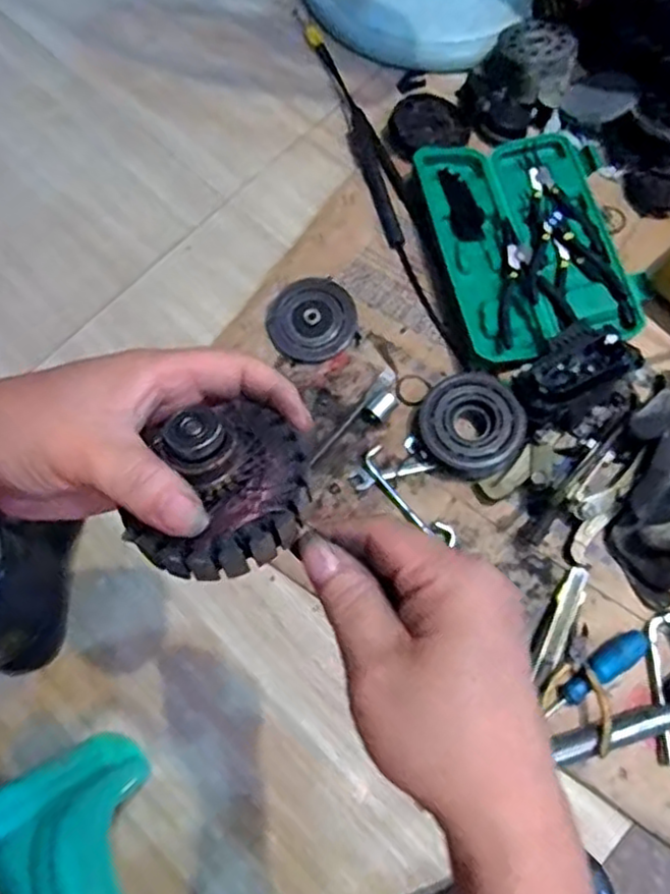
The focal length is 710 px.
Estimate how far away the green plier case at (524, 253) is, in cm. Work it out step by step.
Edges: (466, 147), (529, 362)
True size: about 27.3 cm
Size in pixels = sqrt((529 - 466)^2 + (362 - 147)^2) = 224 px
Distance = focal length * true size / size in pixels = 710 * 27.3 / 224 = 86.5 cm
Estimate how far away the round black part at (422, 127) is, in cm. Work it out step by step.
Edges: (384, 131), (470, 131)
True size: about 11.2 cm
Size in pixels = 470 - 384 = 86 px
Distance = focal length * true size / size in pixels = 710 * 11.2 / 86 = 92.5 cm
